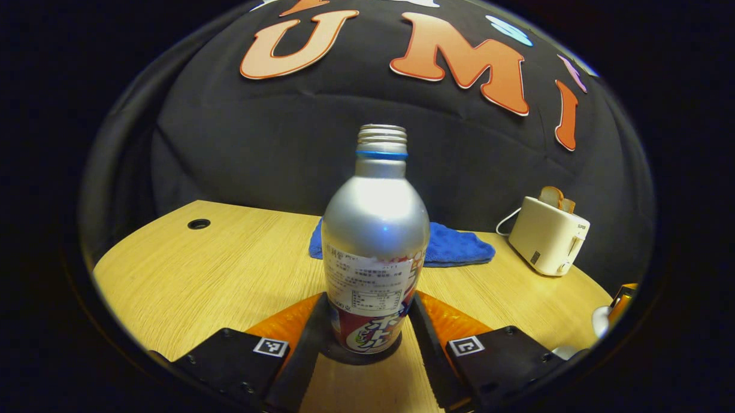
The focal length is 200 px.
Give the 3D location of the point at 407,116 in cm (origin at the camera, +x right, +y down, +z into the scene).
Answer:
(8.2, -21.3, 35.2)

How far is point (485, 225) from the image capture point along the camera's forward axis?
0.48 metres

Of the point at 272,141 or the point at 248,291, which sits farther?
the point at 272,141

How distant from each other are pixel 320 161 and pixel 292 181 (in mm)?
79

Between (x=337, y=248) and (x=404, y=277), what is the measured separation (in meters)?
0.04

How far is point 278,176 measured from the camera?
0.38 meters

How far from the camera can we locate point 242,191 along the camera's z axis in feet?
1.28

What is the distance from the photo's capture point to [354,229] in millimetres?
81

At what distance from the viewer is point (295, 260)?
0.773ft

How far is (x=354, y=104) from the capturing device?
33.8 cm

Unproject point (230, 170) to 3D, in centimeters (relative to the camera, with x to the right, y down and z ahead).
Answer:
(-33.0, -10.3, 36.9)

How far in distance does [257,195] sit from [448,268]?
42.9 cm

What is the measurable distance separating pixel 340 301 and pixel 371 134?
10.2 centimetres

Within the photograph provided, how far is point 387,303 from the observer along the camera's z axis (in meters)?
0.09

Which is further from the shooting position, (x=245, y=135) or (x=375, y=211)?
(x=245, y=135)

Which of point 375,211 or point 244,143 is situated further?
point 244,143

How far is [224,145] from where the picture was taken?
34.0cm
